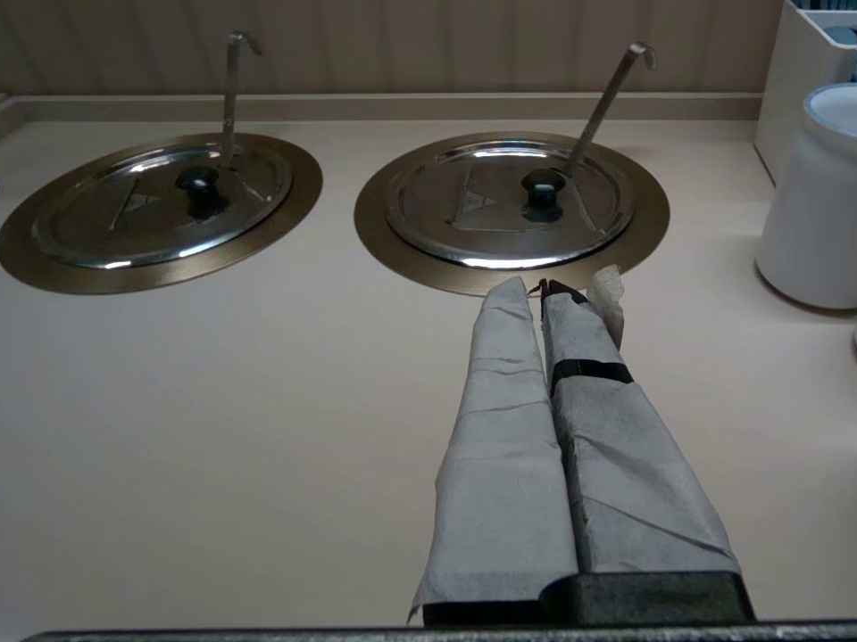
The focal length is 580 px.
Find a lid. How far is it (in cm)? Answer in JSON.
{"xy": [472, 215], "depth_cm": 53.4}
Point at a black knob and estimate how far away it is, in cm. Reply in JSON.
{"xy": [198, 188], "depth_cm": 55.3}
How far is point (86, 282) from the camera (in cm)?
46.7
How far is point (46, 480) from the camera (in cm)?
33.1
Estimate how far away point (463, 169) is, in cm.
60.2
